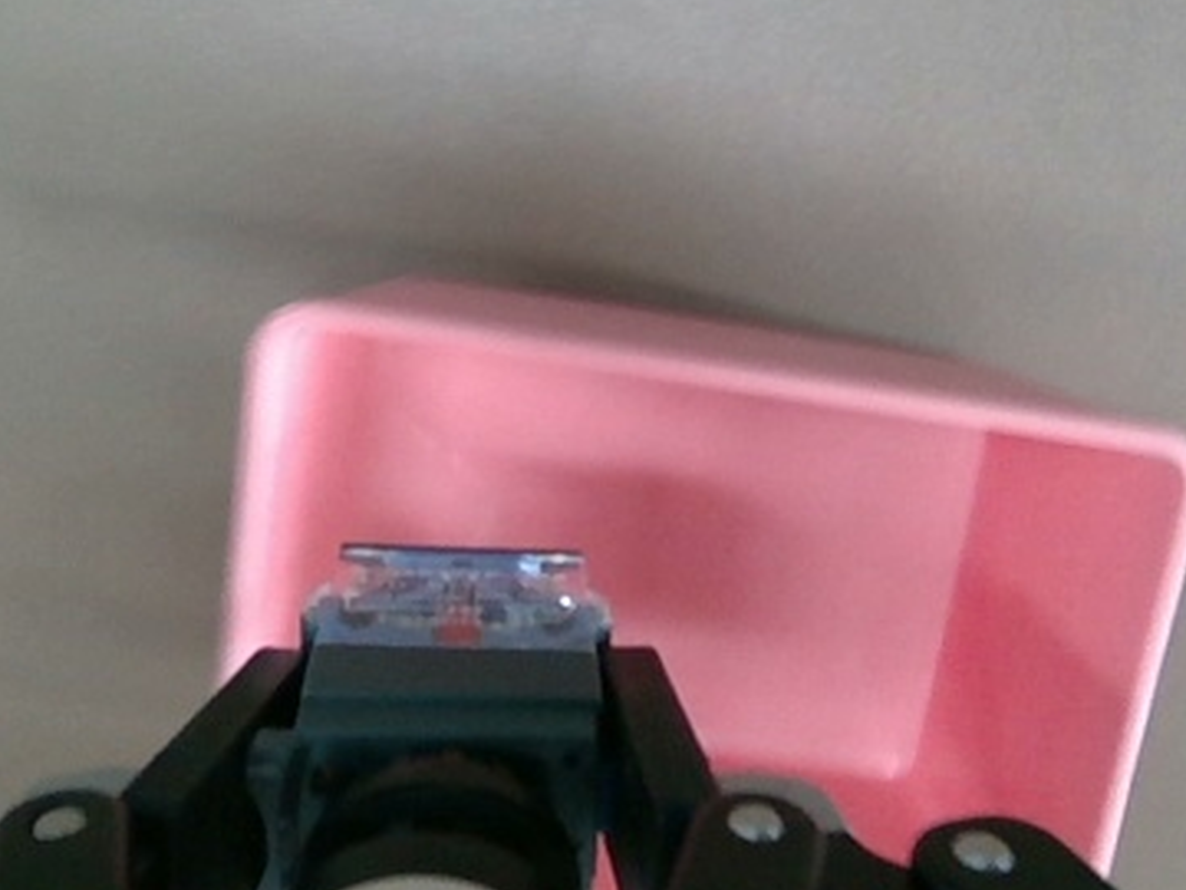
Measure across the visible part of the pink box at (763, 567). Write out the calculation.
Actual size: about 14.5 cm
Edge pixels: (244, 434), (1156, 668)
Apparent size = sqrt((1156 - 244)^2 + (668 - 434)^2) = 942 px
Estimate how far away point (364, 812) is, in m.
0.120
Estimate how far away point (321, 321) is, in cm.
19.2
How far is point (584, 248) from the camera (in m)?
0.259
